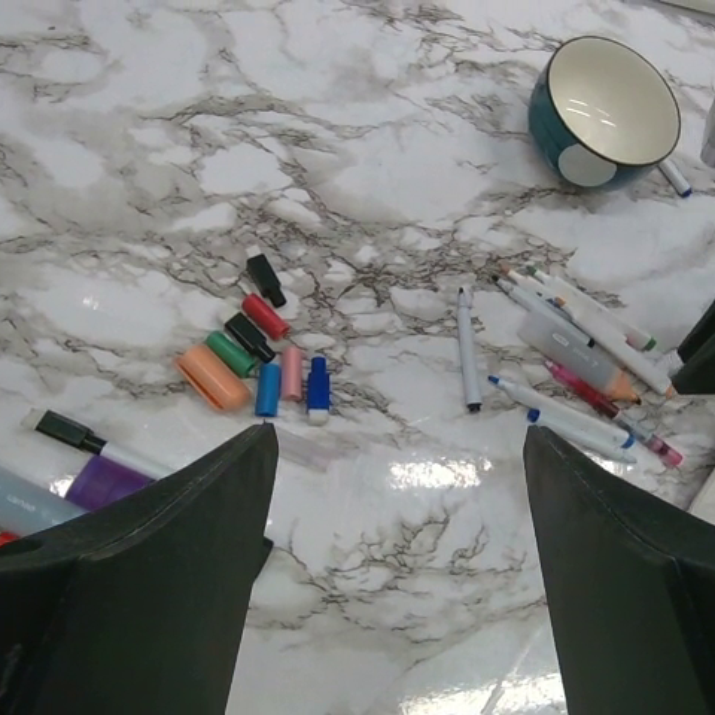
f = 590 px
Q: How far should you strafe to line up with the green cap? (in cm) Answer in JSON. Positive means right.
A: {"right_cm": -11.0}
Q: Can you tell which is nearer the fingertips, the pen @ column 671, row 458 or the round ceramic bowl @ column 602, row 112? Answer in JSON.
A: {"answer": "pen"}
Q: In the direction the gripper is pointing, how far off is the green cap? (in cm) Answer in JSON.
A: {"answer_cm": 14.2}
